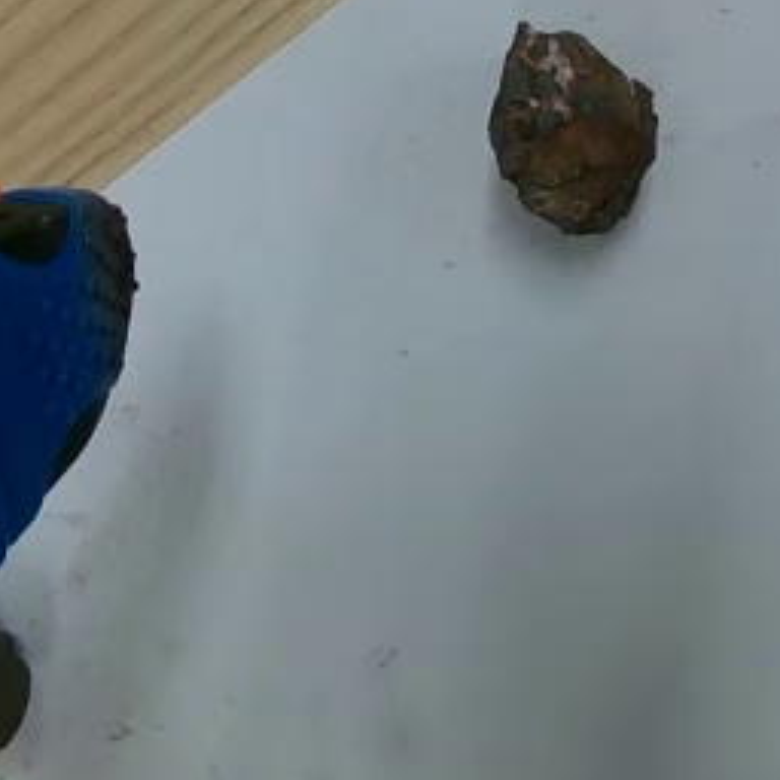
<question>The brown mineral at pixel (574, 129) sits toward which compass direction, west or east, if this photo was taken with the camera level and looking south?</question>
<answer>west</answer>
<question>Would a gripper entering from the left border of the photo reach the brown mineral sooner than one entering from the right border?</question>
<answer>no</answer>
